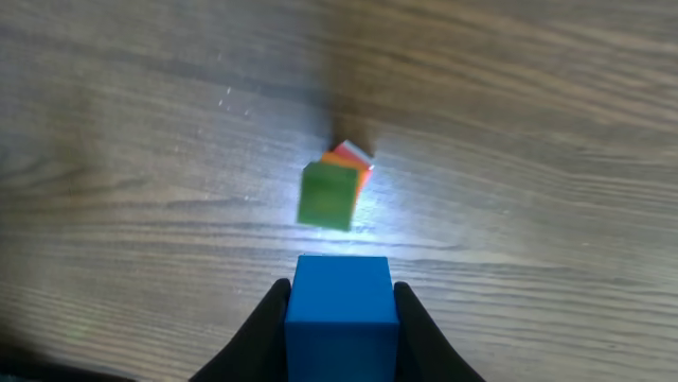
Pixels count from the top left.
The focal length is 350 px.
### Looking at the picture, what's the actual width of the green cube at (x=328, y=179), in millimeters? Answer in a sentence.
The breadth of the green cube at (x=328, y=179) is about 25 mm.

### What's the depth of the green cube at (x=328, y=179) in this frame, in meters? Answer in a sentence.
The camera sees the green cube at (x=328, y=179) at a depth of 0.158 m.

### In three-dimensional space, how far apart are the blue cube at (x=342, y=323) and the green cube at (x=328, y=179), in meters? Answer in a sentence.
The actual distance between the blue cube at (x=342, y=323) and the green cube at (x=328, y=179) is close to 0.090 m.

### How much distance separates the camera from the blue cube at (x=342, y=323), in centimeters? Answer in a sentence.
In camera coordinates, the blue cube at (x=342, y=323) has a depth of 7.5 cm.

